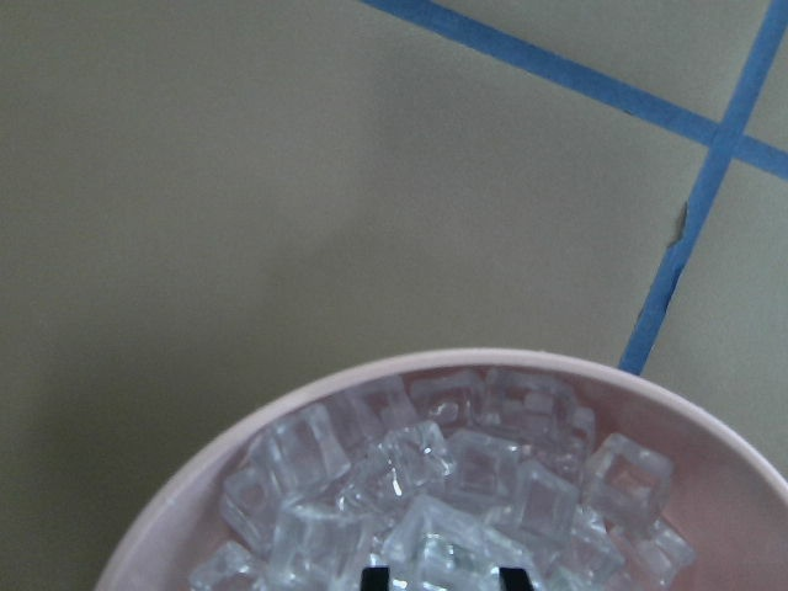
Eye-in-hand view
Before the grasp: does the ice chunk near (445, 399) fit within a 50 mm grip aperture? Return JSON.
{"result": true}

